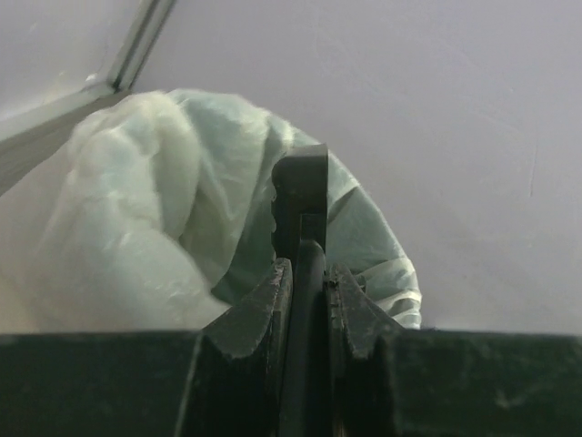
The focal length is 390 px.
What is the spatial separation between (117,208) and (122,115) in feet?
0.198

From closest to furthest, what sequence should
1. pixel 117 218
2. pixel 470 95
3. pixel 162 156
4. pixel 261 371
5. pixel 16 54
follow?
pixel 261 371, pixel 117 218, pixel 162 156, pixel 16 54, pixel 470 95

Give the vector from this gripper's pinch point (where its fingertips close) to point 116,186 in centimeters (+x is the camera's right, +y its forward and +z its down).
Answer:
(-8.1, 2.3, -3.3)

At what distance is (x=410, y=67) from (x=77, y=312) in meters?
0.511

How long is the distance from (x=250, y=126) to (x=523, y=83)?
0.423m

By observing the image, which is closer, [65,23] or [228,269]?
[228,269]

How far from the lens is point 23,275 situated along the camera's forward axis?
18.1cm

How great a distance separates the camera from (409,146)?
23.30 inches

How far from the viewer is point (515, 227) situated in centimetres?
61.4

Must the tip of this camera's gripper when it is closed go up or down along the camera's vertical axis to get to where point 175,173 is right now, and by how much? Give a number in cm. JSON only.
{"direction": "up", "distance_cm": 4.6}

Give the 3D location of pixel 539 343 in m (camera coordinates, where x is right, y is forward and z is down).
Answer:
(0.022, 0.032, 0.011)

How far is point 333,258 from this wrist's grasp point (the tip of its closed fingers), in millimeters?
186

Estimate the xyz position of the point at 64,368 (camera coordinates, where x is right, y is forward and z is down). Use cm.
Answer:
(-1.9, 3.4, 1.2)

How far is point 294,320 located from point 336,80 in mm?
520

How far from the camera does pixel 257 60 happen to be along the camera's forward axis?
0.585 meters

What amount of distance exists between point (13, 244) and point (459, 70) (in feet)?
1.744

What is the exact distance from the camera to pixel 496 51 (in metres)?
0.495

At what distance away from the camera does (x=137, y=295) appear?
0.151m

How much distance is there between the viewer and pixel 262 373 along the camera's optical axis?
6.4cm

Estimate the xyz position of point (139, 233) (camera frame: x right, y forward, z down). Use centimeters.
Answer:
(-6.2, 16.4, 0.6)

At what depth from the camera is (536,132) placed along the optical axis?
0.532 meters

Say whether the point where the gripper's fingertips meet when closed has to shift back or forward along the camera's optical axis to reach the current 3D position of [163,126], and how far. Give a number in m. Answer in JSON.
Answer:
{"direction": "forward", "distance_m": 0.068}

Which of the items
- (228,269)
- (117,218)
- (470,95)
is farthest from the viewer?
(470,95)

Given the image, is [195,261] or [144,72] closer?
[195,261]

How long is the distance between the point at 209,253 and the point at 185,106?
0.514ft

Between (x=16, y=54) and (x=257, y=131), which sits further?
(x=16, y=54)

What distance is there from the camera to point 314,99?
0.593 m
